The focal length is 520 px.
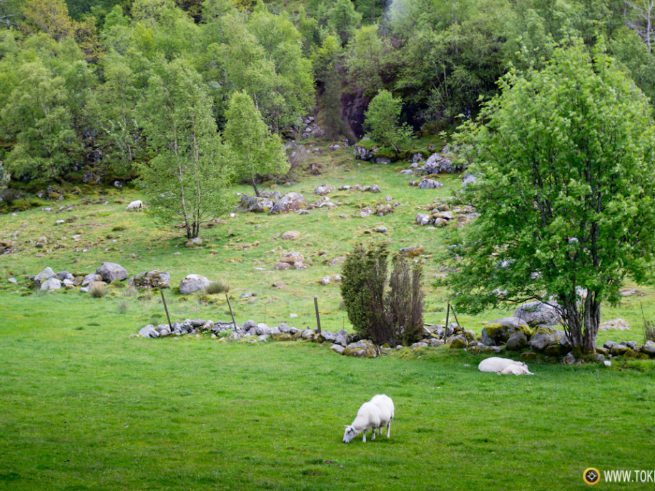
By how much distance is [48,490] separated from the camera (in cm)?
862

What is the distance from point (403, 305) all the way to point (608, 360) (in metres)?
7.60

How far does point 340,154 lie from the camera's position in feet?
242

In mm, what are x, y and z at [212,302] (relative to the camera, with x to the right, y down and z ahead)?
(-6688, 3336, 30291)

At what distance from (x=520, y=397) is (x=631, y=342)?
6.72 meters

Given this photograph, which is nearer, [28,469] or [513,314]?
[28,469]

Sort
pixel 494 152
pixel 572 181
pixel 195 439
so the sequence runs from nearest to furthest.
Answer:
pixel 195 439 < pixel 572 181 < pixel 494 152

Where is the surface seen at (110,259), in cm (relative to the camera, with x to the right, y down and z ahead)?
(-1736, 115, 4165)

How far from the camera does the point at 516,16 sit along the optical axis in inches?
2488

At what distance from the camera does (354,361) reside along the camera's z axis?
1960cm

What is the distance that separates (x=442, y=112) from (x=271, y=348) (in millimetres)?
57263

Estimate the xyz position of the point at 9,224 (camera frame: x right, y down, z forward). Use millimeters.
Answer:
(-33741, -2200, 55347)

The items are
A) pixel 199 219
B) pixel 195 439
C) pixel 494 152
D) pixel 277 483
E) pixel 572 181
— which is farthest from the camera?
pixel 199 219

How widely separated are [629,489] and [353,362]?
1148cm

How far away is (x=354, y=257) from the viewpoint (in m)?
22.1

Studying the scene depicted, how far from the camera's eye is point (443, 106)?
71.2m

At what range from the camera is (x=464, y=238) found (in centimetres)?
1896

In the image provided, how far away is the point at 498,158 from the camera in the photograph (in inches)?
745

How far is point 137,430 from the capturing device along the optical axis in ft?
39.5

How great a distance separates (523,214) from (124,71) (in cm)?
6802

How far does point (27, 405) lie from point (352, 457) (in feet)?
29.9

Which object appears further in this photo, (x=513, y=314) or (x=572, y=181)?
(x=513, y=314)
